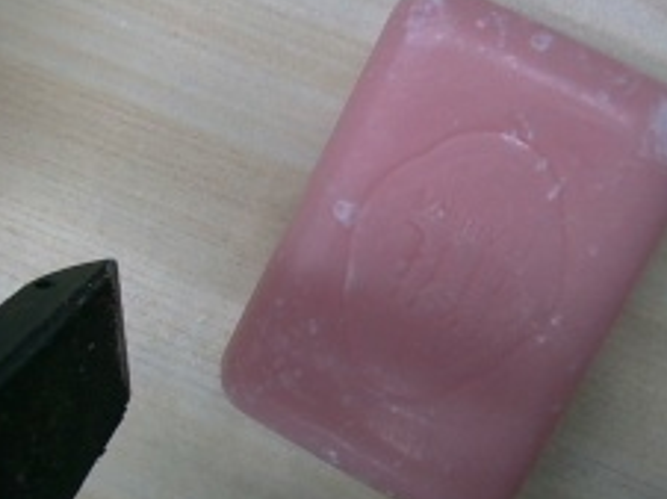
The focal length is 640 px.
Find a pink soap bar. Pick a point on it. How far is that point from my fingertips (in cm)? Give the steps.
Where the fingertips would meet: pixel (400, 285), depth ≈ 11.2 cm
Pink soap bar: pixel (509, 166), depth ≈ 9.4 cm
Forward = object depth − fingertip depth = 9.4 − 11.2 = -1.8 cm
Right of the fingertips ≈ 1.4 cm
Down from the fingertips ≈ -1.8 cm
Straight-line distance = √(forward² + right² + down²) = √((-1.8)² + 1.4² + (-1.8)²) = 2.9 cm
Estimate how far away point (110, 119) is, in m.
0.133
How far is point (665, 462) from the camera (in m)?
0.122
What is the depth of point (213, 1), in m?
0.128
